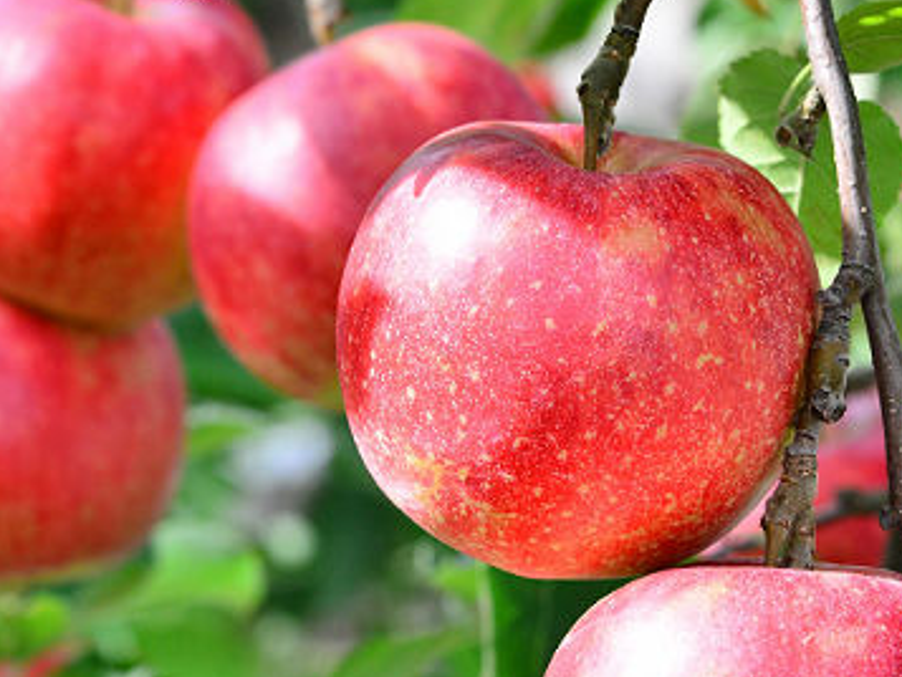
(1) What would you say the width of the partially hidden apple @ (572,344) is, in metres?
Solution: 0.083 metres
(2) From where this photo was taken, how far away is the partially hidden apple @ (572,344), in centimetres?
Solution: 54.1 centimetres
